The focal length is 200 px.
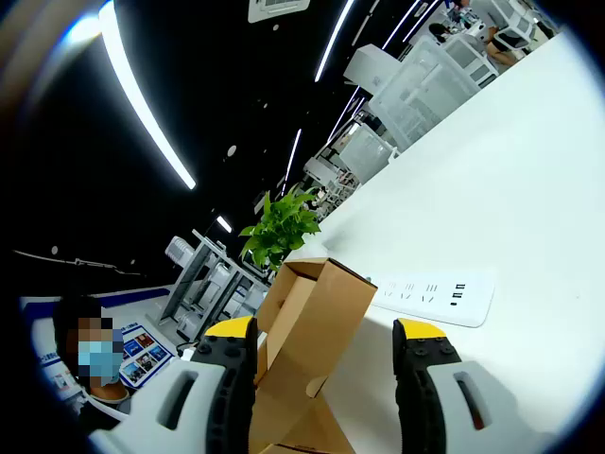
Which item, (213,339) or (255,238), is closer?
(213,339)

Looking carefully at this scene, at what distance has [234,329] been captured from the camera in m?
0.084

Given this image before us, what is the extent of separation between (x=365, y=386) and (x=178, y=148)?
2839 mm

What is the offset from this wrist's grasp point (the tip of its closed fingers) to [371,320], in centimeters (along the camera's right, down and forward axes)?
(6.9, 7.8, 14.2)

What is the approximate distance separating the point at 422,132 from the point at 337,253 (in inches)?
23.54

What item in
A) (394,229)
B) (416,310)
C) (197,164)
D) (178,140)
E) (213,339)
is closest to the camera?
(213,339)

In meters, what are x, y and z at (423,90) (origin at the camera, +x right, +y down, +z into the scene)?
(0.391, -0.521, 0.523)

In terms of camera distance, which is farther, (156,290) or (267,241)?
(156,290)

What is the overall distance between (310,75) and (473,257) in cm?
449.7

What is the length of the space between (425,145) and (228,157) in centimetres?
341.7

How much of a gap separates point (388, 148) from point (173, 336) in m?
3.521

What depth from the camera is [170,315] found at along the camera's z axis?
237.2cm

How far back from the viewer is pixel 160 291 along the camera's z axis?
9.241ft

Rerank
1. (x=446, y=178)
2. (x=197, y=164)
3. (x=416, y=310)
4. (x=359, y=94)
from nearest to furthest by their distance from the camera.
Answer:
(x=416, y=310)
(x=446, y=178)
(x=197, y=164)
(x=359, y=94)

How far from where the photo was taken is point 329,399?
0.200 meters

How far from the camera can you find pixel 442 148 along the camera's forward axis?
38.5 centimetres

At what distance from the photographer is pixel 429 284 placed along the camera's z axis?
0.209m

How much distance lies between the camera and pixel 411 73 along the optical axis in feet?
1.645

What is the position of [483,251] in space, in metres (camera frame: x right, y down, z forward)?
(0.174, 0.021, 0.154)

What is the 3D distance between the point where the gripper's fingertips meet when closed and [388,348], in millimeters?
129

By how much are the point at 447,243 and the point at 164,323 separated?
11.281ft

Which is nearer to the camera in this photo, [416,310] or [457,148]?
[416,310]

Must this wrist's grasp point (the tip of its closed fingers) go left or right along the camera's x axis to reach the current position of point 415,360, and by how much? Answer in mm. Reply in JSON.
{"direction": "right", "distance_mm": 28}

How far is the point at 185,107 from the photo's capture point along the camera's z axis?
1581mm

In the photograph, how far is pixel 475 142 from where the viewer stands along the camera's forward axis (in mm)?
258

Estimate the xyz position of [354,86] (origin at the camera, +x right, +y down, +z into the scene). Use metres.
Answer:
(1.054, -4.173, 4.581)

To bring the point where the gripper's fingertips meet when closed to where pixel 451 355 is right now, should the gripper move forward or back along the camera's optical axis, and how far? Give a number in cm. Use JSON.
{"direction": "back", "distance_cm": 7.1}
